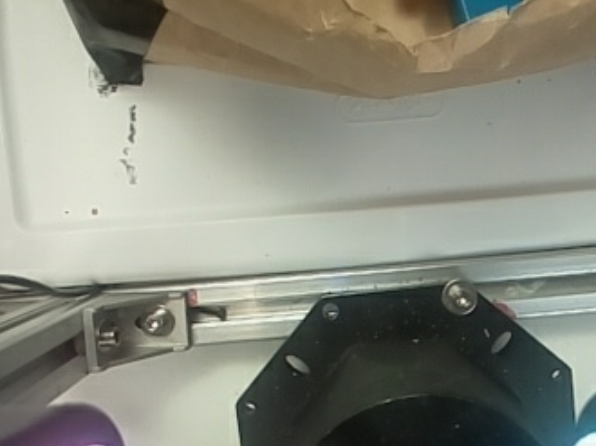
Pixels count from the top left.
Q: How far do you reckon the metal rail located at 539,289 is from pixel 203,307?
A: Close to 0.139 meters.
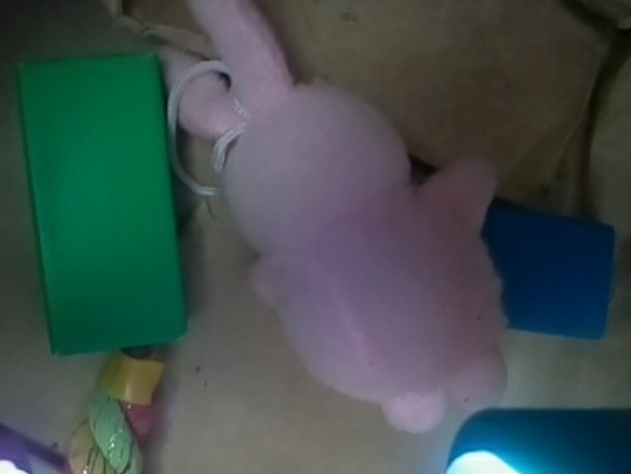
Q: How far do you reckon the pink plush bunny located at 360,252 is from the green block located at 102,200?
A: Close to 0.054 meters.
